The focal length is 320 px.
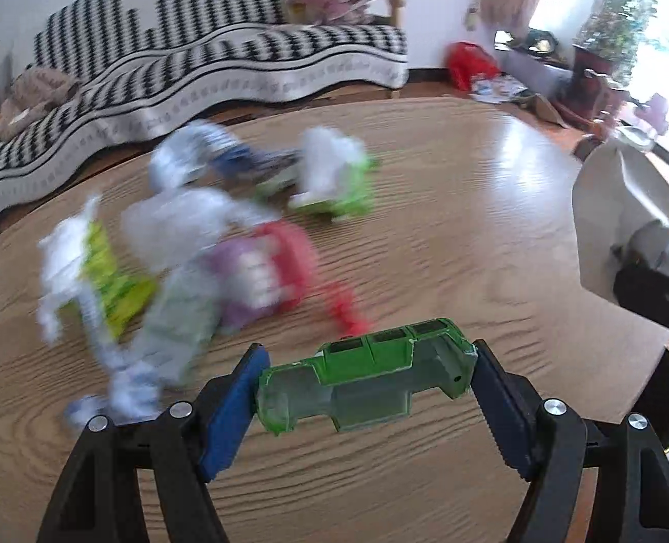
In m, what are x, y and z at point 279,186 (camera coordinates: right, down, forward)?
(-0.050, -0.076, 0.274)

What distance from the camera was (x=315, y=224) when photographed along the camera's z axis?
0.271m

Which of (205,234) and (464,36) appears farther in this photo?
(464,36)

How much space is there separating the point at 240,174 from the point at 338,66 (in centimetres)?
75.3

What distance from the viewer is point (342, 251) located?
0.251 metres

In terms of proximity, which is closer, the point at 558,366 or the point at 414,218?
the point at 558,366

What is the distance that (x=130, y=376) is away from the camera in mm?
145

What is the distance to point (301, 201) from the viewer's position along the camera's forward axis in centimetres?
24.6

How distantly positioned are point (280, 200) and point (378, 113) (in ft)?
0.803

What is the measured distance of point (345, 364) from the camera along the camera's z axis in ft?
0.317

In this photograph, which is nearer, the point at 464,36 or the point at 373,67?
the point at 373,67

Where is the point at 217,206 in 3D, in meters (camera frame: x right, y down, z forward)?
(-0.094, -0.051, 0.234)

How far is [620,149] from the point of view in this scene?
0.083 meters

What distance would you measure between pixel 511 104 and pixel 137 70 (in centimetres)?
212.6

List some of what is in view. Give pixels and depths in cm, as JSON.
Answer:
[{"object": "counter", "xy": [466, 219], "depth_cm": 27.3}, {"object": "sofa", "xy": [220, 60], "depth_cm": 70.4}, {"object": "red bag", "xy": [469, 65], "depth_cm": 164.4}, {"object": "green plastic car shell", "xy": [371, 373], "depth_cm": 9.4}]

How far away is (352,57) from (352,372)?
40.32 inches

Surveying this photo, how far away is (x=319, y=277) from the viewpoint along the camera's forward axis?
235 mm

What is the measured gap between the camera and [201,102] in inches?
29.33
